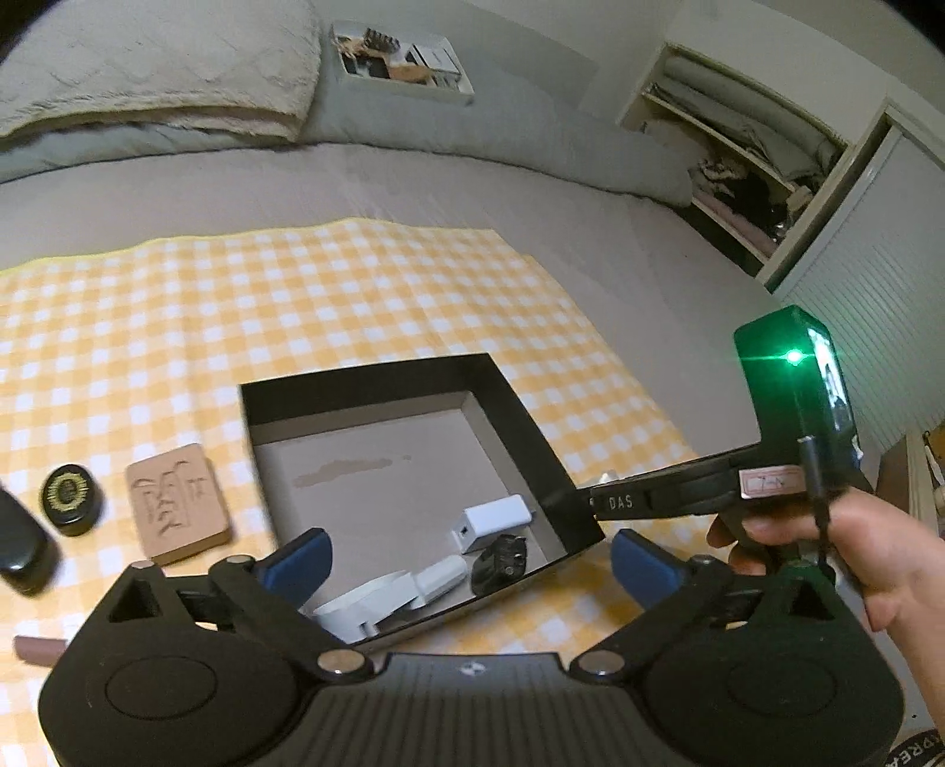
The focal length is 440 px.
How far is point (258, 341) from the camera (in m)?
0.37
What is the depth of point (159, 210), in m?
0.43
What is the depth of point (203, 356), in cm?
33.6
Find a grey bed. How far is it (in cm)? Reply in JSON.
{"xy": [414, 190], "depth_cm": 68.9}
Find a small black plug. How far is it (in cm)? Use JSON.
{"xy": [499, 560], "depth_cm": 26.9}
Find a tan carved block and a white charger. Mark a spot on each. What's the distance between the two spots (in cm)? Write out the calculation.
Tan carved block: pixel (176, 500), depth ≈ 23.9 cm
White charger: pixel (493, 521), depth ≈ 29.7 cm
Difference in the image plane ≈ 20.8 cm
Depth difference = 29.7 - 23.9 = 5.8 cm
Distance = √(difference in the image plane² + depth difference²) = √(20.8² + 5.8²) = 21.6 cm
